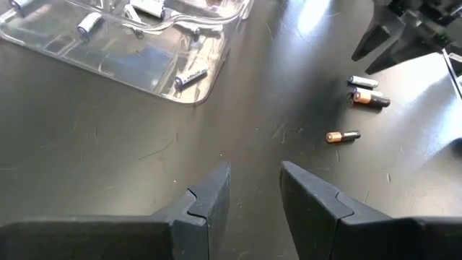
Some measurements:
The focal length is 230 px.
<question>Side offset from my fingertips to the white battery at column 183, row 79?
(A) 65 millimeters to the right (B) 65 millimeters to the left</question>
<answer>B</answer>
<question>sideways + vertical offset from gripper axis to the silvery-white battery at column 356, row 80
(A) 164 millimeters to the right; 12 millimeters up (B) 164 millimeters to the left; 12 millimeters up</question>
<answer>A</answer>
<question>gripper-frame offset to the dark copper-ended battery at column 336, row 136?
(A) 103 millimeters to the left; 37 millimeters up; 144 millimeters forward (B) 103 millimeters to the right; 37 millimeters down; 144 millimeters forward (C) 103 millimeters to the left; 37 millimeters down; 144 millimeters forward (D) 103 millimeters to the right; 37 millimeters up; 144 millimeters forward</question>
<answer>B</answer>
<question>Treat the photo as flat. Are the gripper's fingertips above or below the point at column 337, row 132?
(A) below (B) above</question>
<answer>A</answer>
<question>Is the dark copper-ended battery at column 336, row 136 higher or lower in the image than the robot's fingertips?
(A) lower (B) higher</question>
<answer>B</answer>
